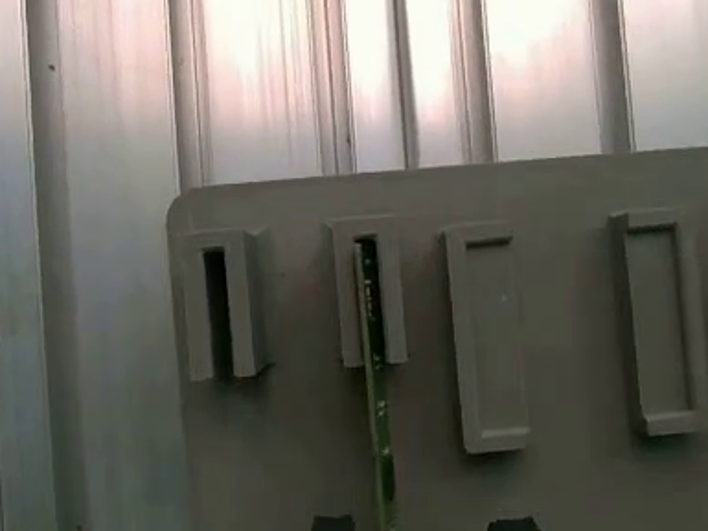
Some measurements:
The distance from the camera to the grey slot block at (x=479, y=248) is 19 cm.
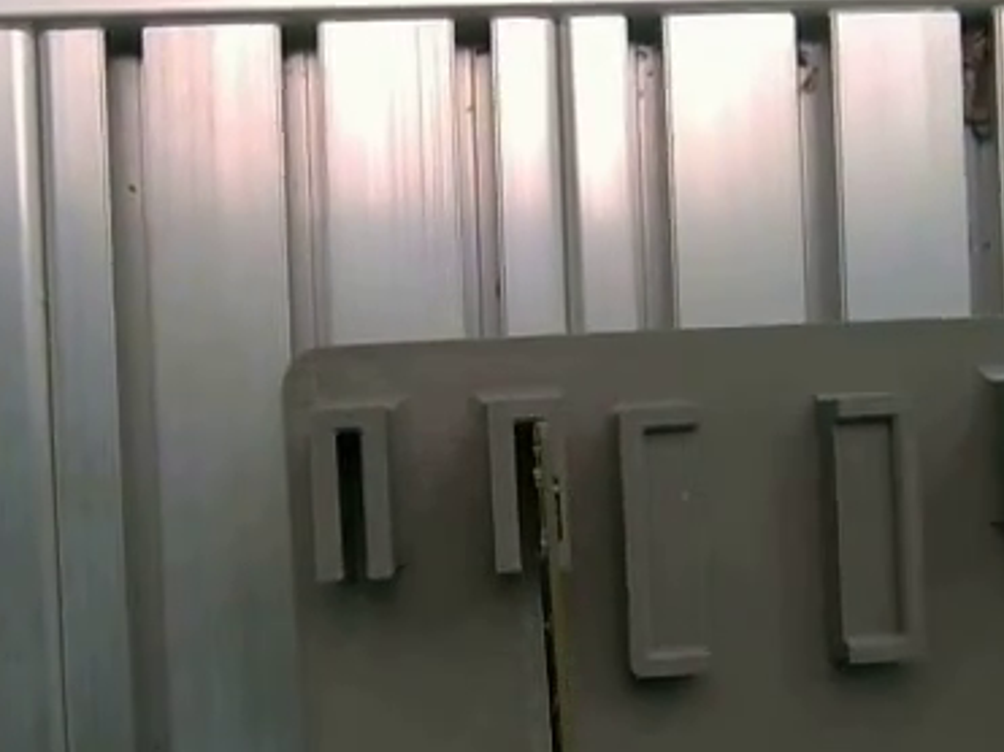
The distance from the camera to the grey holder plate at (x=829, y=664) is 24 cm.
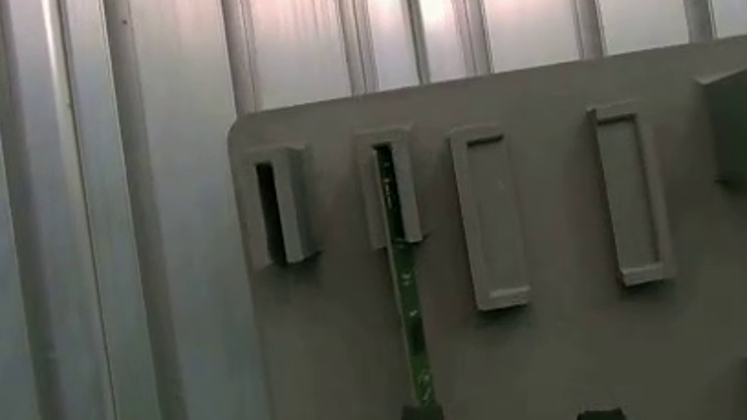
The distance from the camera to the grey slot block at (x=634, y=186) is 23 cm.
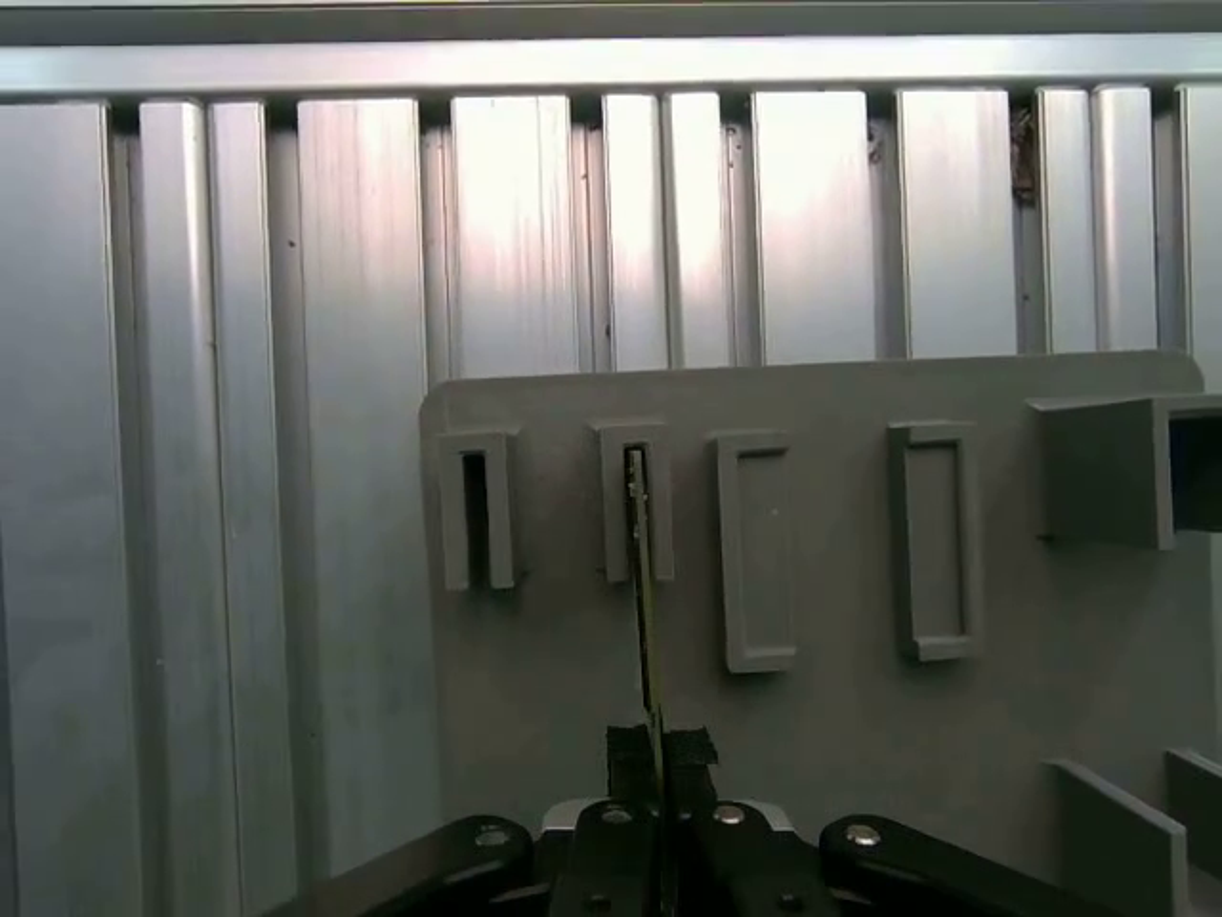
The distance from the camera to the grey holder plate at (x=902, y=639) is 19 cm.
